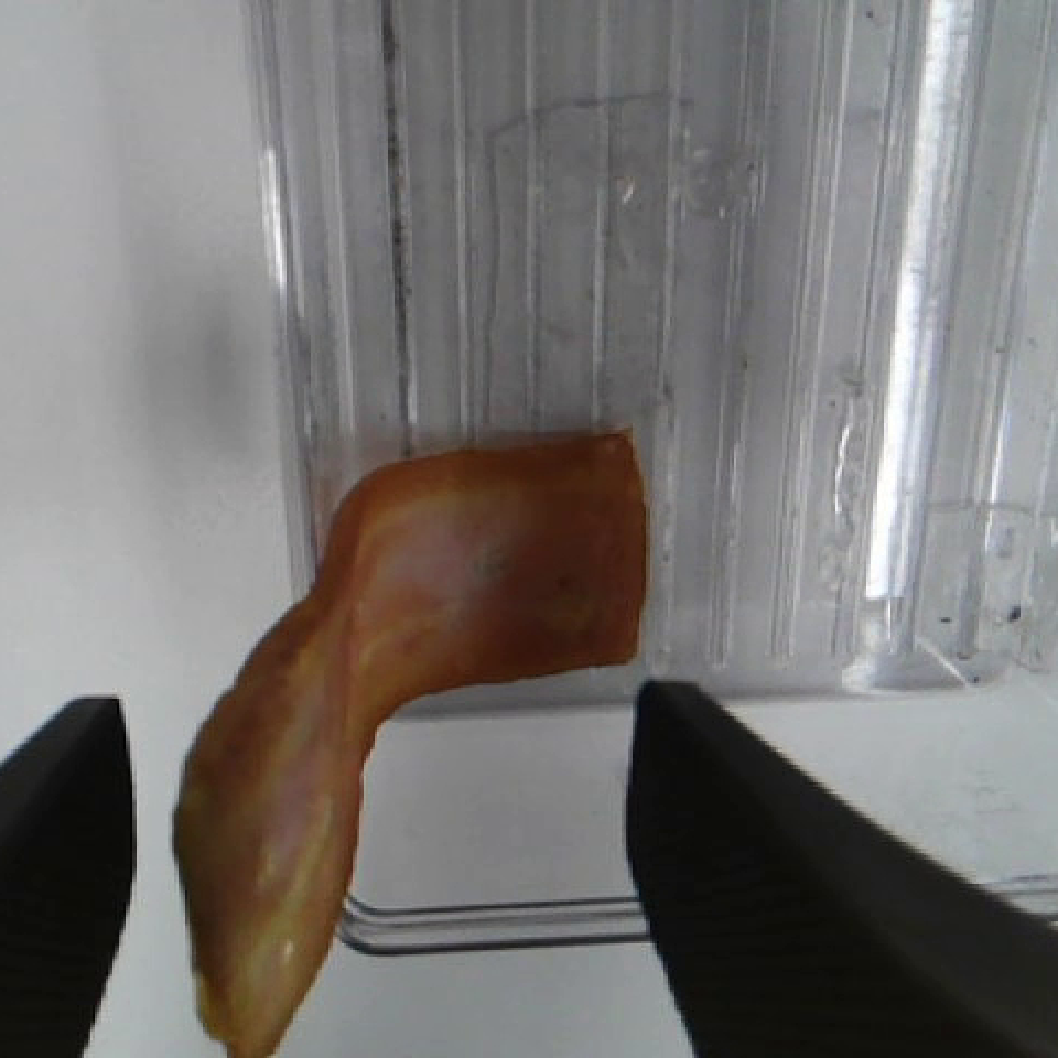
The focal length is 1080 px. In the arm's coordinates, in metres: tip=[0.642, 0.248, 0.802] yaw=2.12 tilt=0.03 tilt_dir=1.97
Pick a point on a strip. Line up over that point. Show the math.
Strip: pixel (433, 607)
Going straight down, the gripper lands at: (363, 634)
Error right in the image ≈ 0.014 m
Error up in the image ≈ -0.013 m, after correcting for the viewing angle (in raw pixels, the point is above the landing spot)
Image right, in the arm's axes = (cos(yaw), sin(yaw)) = (cos(2.12), sin(2.12)) = (-0.522, 0.853)
Image up, in the arm's axes = (-sin(yaw), cos(yaw)) = (-0.853, -0.522)
Move = error right × image right + error up × image up = 0.014 × (-0.522, 0.853) + (-0.013) × (-0.853, -0.522) = (0.004, 0.019) m
Goal = tip + move = (0.642, 0.248) + (0.004, 0.019) = (0.646, 0.267) m
Distance to move = √(0.004² + 0.019²) = 0.019 m
Already lined up (within 0.02 m)? 0.019 < 0.02, so yes
